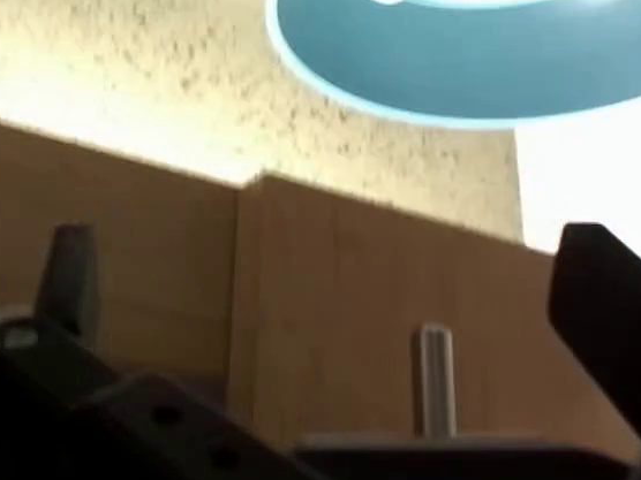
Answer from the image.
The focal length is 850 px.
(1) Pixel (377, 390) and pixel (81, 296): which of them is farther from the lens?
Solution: pixel (377, 390)
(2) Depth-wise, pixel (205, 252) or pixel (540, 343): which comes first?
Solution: pixel (205, 252)
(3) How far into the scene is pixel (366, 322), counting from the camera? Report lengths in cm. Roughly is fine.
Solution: 28 centimetres
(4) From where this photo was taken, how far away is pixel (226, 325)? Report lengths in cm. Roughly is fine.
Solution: 27 centimetres
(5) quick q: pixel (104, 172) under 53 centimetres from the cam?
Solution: yep
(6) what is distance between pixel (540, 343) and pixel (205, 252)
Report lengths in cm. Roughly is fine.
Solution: 12 centimetres
